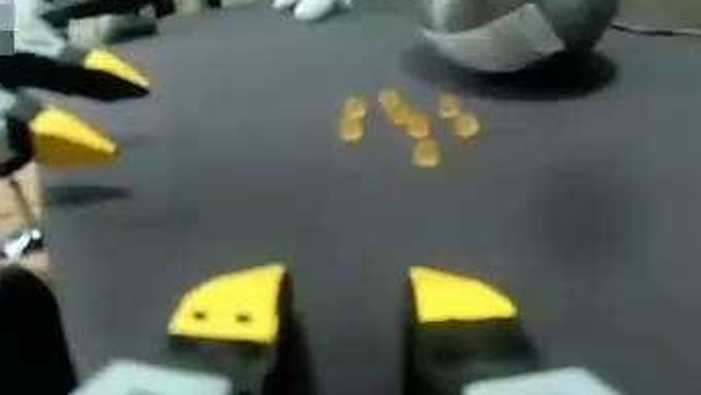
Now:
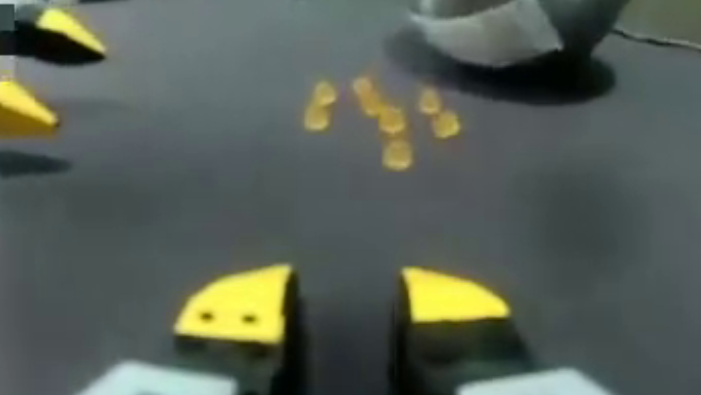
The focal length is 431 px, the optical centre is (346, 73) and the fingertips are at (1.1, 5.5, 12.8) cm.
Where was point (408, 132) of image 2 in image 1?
[432, 135]
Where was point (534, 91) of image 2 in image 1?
[544, 89]
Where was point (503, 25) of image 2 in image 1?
[508, 34]
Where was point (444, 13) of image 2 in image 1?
[455, 27]
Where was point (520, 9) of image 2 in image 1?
[522, 18]
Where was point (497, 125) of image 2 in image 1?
[512, 124]
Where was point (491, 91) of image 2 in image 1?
[505, 92]
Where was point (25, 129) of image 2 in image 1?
[85, 159]
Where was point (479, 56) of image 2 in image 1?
[489, 63]
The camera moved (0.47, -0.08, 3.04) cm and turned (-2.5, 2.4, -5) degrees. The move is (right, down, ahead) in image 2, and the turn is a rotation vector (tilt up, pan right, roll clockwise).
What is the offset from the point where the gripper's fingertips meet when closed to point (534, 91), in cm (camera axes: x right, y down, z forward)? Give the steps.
In image 1: (544, 89)
Lens distortion: too large to triangulate
Depth ≈ 29.9 cm
Right of the camera ≈ 14.0 cm
Down from the camera ≈ 1.3 cm
Offset = (right, down, depth) - fingertips = (14.0, 1.3, 29.9) - (1.1, 5.5, 12.8) = (12.9, -4.2, 17.1) cm
Between the fingers? no
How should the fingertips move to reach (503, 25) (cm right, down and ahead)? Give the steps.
In image 1: (508, 34)
Lens distortion: too large to triangulate
Depth ≈ 25.5 cm
Right of the camera ≈ 9.8 cm
Down from the camera ≈ -3.0 cm
Offset = (right, down, depth) - fingertips = (9.8, -3.0, 25.5) - (1.1, 5.5, 12.8) = (8.7, -8.5, 12.7) cm
Between the fingers? no
